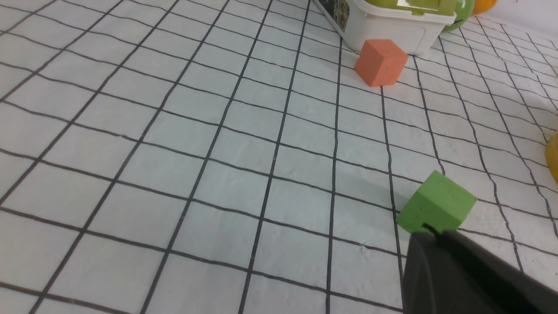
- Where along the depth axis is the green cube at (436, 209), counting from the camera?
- 10.4 inches
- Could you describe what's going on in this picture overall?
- A white surface with a grid of dark lines fills most of the view, with a green block and a reddish-orange block resting on it. Part of a dark gripper shows at the lower right. Along the top edge is a white container with green and yellow items, and something yellow is cut off at the right edge.
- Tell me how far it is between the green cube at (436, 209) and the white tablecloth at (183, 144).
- 7.3 inches
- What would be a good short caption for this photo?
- Colorful blocks on a grid-patterned surface
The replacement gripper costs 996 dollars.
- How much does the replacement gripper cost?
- The replacement gripper costs 996 dollars.
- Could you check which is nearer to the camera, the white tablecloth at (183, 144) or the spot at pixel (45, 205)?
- the spot at pixel (45, 205)
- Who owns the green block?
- The photo doesn't show who owns it, so I can't tell.
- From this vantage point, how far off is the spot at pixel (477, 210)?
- 12.8 inches
